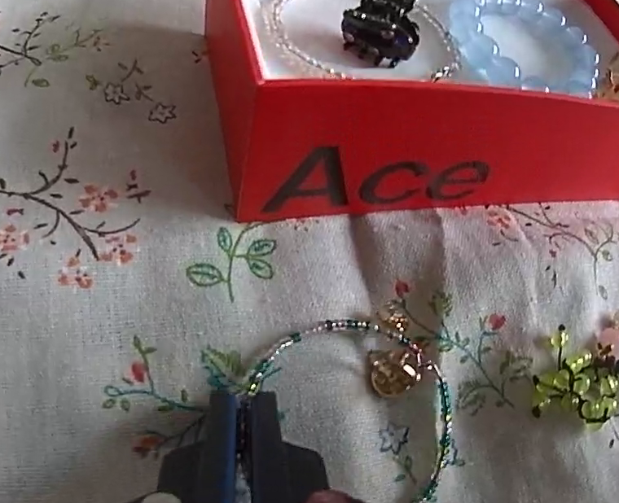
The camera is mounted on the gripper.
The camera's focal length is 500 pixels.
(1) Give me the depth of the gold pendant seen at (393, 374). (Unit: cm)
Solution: I'd estimate 13.6 cm.
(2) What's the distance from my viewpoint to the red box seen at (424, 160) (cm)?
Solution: I'd say 13.8 cm.
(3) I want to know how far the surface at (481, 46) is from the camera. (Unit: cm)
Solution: Somewhere near 15.2 cm.
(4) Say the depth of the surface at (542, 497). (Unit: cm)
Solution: Close to 12.3 cm.
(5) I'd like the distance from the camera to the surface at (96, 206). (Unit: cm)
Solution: Estimated at 13.5 cm.
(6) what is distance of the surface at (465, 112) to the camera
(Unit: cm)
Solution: It's 12.1 cm away.
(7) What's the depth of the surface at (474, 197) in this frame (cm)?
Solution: Roughly 16.3 cm.
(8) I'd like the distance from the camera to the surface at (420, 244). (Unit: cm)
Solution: About 15.5 cm from the camera.
